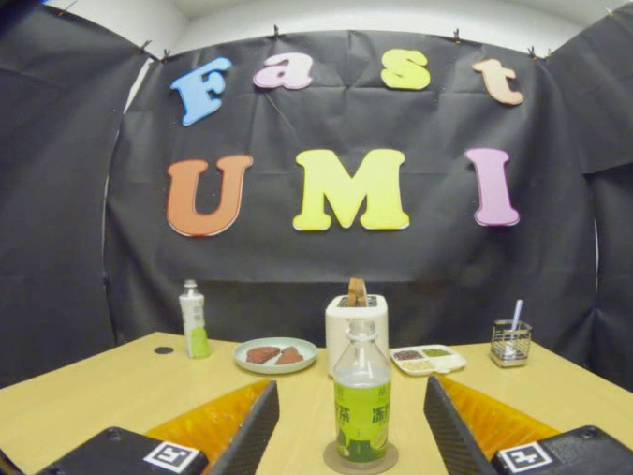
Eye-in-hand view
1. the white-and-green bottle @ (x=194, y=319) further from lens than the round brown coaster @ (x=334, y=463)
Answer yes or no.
Yes.
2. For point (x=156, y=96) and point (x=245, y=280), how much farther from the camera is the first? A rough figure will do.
15 cm.
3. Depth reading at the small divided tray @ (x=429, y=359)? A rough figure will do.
59 cm.
